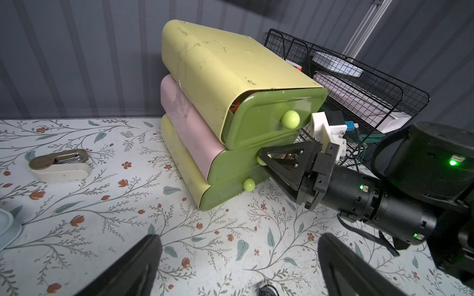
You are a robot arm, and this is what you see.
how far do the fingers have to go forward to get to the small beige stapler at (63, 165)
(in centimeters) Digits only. 15.9
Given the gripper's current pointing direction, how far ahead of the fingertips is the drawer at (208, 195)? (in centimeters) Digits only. 13.9
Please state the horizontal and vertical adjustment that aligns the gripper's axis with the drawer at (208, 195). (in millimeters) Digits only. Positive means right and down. [-45, 93]
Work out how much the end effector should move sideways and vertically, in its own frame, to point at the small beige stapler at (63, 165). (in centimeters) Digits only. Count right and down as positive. [-27.4, 5.4]
